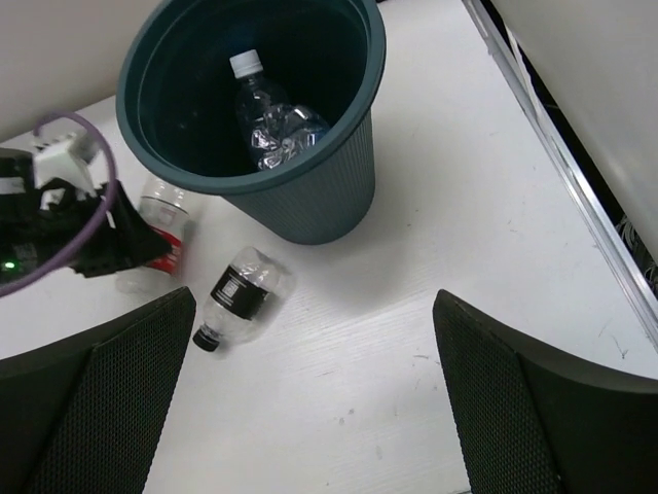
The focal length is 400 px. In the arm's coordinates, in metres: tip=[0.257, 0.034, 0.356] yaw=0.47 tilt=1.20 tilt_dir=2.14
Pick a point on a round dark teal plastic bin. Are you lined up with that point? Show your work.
Round dark teal plastic bin: pixel (321, 48)
Spot straight below the gripper: (390, 353)
Error right in the picture ≈ -0.045 m
Error up in the picture ≈ 0.287 m
Picture right, in the arm's axes = (cos(yaw), sin(yaw)) = (cos(0.47), sin(0.47)) = (0.892, 0.453)
Picture up, in the arm's axes = (-sin(yaw), cos(yaw)) = (-0.453, 0.892)
Move = error right × picture right + error up × picture up = -0.045 × (0.892, 0.453) + 0.287 × (-0.453, 0.892) = (-0.170, 0.236) m
New position = tip + move = (0.257, 0.034) + (-0.170, 0.236) = (0.087, 0.270) m
Length of the move = √((-0.170)² + 0.236²) = 0.291 m
Lined up (within 0.02 m)? 0.291 ≥ 0.02, so no
